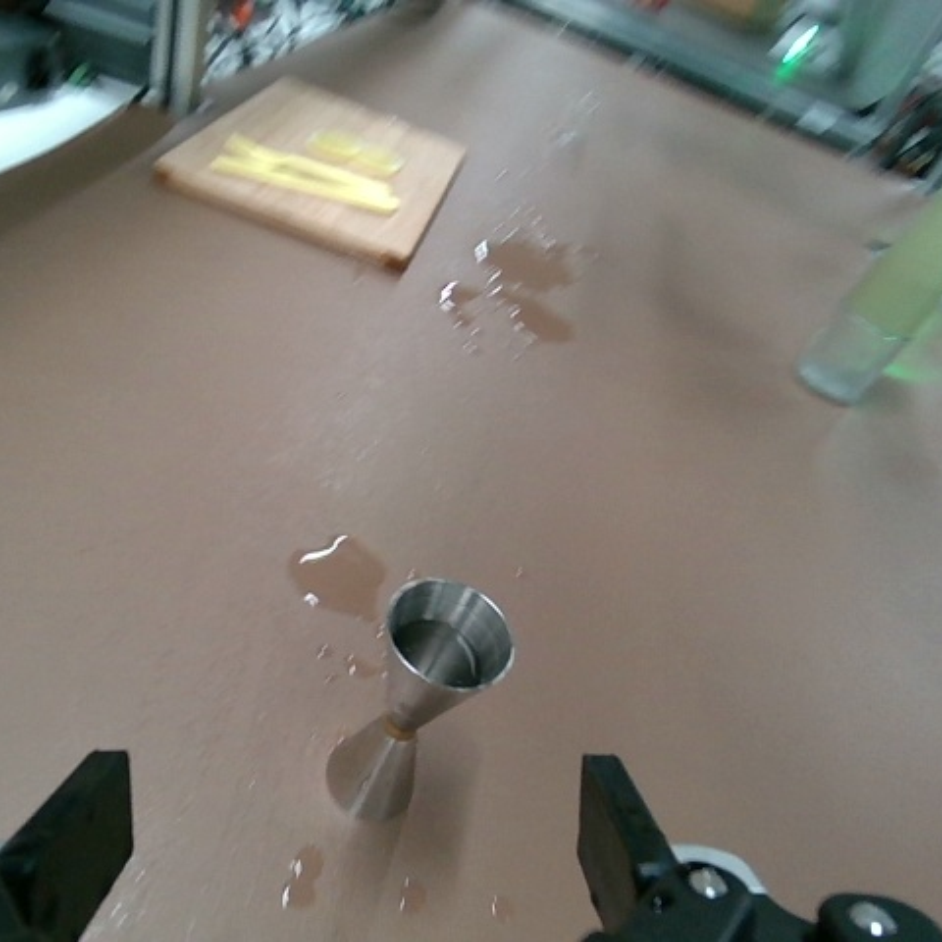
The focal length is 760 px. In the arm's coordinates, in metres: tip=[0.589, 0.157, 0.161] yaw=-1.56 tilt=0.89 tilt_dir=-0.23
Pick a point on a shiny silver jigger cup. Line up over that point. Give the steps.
Shiny silver jigger cup: at (450, 646)
Going straight down, the gripper lands: below the image
Offset right in the image ≈ 0.055 m
Offset up in the image ≈ 0.091 m
Image right, in the arm's axes = (cos(yaw), sin(yaw)) = (cos(-1.56), sin(-1.56)) = (0.011, -1.000)
Image up, in the arm's axes = (-sin(yaw), cos(yaw)) = (1.000, 0.011)
Move = offset right · image right + offset up · image up = 0.055 · (0.011, -1.000) + 0.091 · (1.000, 0.011) = (0.092, -0.054) m
Goal = tip + move = (0.589, 0.157) + (0.092, -0.054) = (0.681, 0.103) m
Length of the move = √(0.092² + (-0.054)²) = 0.107 m
Lined up to begin with (within 0.02 m)? 0.107 ≥ 0.02, so no
